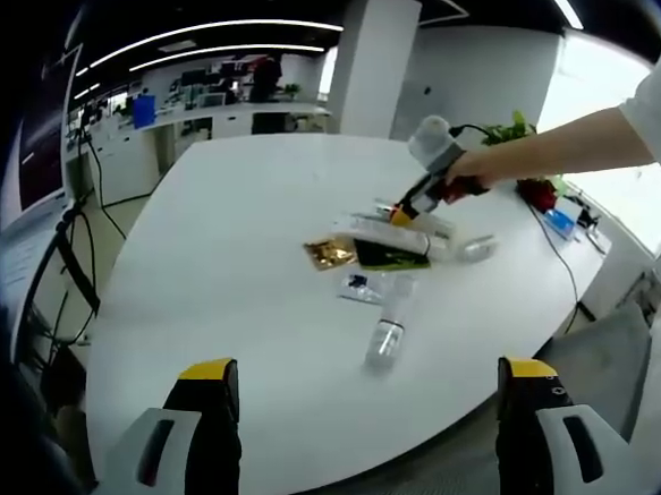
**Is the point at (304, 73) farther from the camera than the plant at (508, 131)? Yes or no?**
yes

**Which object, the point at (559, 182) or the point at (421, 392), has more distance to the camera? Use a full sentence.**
Of the point at (559, 182) and the point at (421, 392), the camera is farther from the point at (559, 182).

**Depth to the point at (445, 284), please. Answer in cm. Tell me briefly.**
The depth of the point at (445, 284) is 32.5 cm.

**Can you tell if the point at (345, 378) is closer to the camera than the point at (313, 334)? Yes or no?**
yes

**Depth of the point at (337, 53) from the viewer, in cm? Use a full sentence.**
The range from the camera to the point at (337, 53) is 231.6 cm.

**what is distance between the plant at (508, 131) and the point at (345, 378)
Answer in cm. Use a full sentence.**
From the plant at (508, 131) to the point at (345, 378) it is 114.1 cm.

